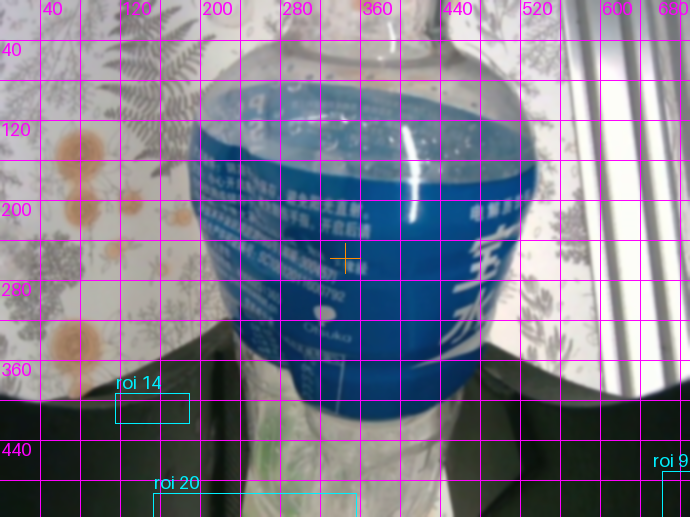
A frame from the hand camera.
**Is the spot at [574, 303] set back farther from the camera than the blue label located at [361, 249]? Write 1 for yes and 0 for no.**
1

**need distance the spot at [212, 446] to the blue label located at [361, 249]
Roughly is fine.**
6 cm.

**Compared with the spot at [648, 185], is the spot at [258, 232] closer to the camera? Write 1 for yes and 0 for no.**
1

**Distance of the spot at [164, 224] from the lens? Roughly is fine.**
32 cm.

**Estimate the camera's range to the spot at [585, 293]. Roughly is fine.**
29 cm.

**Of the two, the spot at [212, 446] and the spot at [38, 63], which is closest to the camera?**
The spot at [212, 446].

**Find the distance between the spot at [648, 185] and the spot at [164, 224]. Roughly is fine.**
35 cm.

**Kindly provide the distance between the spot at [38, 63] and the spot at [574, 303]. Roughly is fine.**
45 cm.

